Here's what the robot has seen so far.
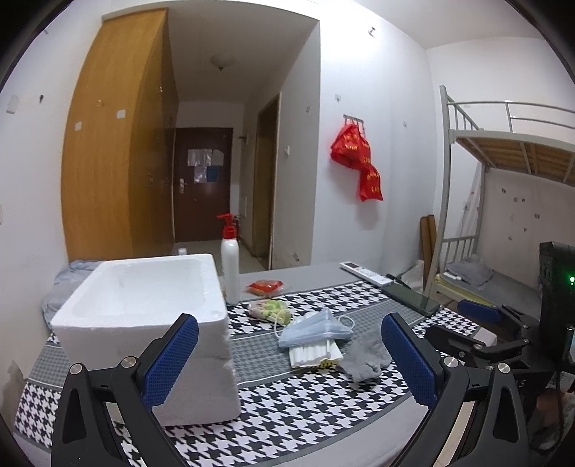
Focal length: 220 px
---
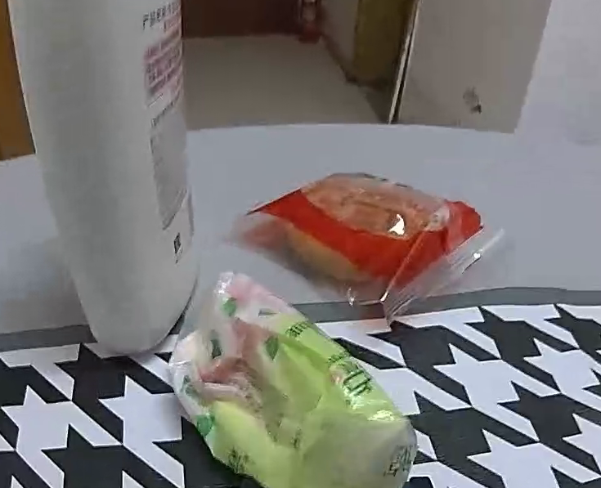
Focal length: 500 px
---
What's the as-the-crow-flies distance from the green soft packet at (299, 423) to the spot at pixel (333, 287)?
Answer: ~0.09 m
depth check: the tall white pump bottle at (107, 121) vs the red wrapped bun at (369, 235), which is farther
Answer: The red wrapped bun is the farther one.
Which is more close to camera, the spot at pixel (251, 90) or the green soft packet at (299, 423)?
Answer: The green soft packet at (299, 423), it seems.
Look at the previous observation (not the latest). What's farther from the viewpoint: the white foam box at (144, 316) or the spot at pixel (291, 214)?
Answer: The spot at pixel (291, 214) lies farther out.
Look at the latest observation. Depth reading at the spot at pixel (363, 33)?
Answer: Roughly 2.49 m.
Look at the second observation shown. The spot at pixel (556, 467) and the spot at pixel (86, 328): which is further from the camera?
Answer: The spot at pixel (86, 328) sits farther back.
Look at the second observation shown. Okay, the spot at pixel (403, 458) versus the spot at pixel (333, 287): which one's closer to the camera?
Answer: Going with the spot at pixel (403, 458).
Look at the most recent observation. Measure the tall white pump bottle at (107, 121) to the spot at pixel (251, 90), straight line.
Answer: It's about 2.53 m.
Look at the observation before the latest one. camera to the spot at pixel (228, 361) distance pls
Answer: Roughly 0.18 m from the viewpoint.
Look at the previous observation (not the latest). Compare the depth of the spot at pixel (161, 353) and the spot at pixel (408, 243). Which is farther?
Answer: I'd go with the spot at pixel (408, 243).
